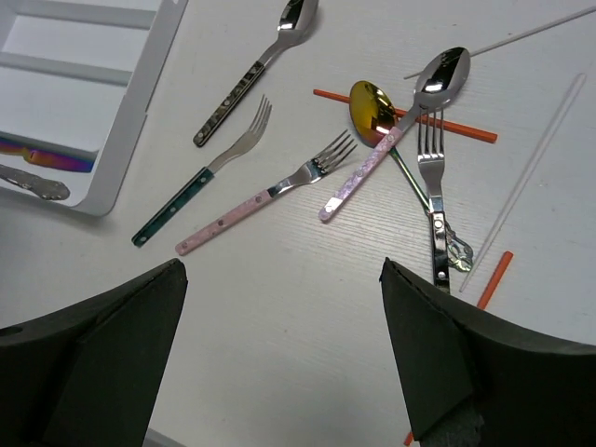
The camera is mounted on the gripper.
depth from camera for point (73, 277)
Roughly 0.412 meters.
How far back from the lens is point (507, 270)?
Roughly 0.319 meters.
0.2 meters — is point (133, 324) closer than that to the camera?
Yes.
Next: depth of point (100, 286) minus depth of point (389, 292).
Roughly 0.263 meters.
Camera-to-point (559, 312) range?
Roughly 0.304 meters.
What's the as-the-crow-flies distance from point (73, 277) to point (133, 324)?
Roughly 0.375 meters.
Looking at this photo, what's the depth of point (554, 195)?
Roughly 0.323 meters.
